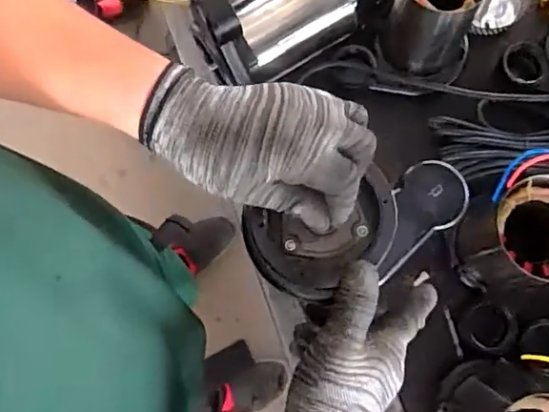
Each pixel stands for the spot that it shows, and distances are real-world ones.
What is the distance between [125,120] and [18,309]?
142 millimetres

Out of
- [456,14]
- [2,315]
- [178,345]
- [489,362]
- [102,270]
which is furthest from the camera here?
[489,362]

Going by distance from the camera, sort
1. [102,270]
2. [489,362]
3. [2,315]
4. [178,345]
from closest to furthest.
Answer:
[2,315] → [102,270] → [178,345] → [489,362]

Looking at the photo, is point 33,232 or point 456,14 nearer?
point 33,232

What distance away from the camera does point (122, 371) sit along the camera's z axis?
0.344 m

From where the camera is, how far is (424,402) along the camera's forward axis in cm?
60.0

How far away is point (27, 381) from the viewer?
11.09 inches

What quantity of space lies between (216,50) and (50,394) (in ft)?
1.188

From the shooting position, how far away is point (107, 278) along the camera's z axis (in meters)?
0.340

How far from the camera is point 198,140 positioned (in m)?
0.353

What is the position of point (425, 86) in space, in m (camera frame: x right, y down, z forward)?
(0.177, -0.141, 0.612)

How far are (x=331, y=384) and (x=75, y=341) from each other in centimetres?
16.0

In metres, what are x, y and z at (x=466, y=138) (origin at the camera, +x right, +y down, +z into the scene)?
(0.219, -0.077, 0.598)

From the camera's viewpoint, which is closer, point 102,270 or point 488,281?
point 102,270

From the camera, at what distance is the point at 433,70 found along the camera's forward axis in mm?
618

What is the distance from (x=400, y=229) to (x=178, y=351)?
0.613 ft

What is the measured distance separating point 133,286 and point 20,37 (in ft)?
0.562

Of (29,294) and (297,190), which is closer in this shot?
(29,294)

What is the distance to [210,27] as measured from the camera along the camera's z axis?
0.533 m

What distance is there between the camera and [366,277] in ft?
1.243

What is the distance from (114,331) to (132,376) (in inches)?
1.32

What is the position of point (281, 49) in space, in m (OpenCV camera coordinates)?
(0.009, -0.178, 0.595)

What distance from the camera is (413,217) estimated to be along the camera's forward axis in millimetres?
407
